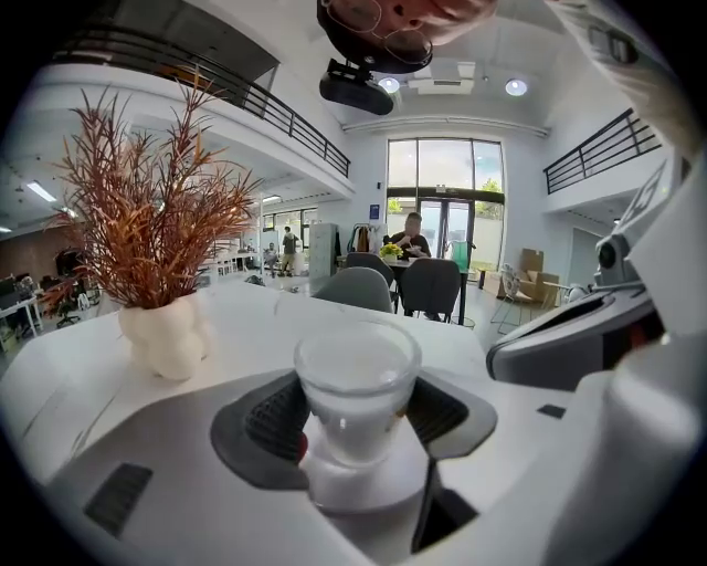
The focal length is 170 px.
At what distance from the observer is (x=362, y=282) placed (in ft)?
2.245

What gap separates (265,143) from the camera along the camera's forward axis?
6.621 ft

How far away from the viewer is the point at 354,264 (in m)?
1.368

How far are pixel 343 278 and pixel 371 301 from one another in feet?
0.568

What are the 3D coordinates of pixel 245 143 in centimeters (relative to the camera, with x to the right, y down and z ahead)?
(-157.3, -203.9, 173.6)

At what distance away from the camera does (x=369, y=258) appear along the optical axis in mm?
1295

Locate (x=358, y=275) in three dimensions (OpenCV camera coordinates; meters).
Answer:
(0.018, -0.032, 0.701)

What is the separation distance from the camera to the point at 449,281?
44.01 inches

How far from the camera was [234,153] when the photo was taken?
196.2 cm

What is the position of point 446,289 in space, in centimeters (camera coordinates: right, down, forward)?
(68.0, 4.2, 113.3)

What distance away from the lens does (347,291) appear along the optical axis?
0.711 m

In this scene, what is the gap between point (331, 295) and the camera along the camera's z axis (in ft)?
2.396

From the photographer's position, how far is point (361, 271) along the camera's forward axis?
27.40 inches
